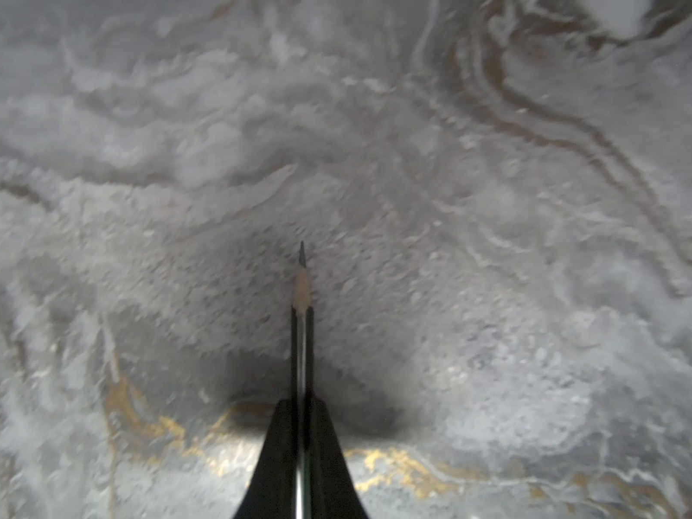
1. Which lies at a shorter distance from the camera: the spot at x=283, y=485 or the spot at x=177, y=432?
the spot at x=283, y=485
2. What's the as-the-crow-flies distance from the spot at x=262, y=302 to the spot at x=370, y=141?
roughly 56 millimeters
3. what's the real distance the spot at x=110, y=210 to the spot at x=177, y=432
roughly 69 millimeters
4. Estimate the camera's range to the spot at x=110, y=210.
roughly 78 millimeters
5. What distance is the spot at x=222, y=103 from the camera at?
roughly 80 millimeters
6. Give the depth of the spot at x=370, y=141 relative to the camera.
roughly 88 millimeters
7. I want to know how far the spot at x=159, y=337 is from the camera.
roughly 85 millimeters
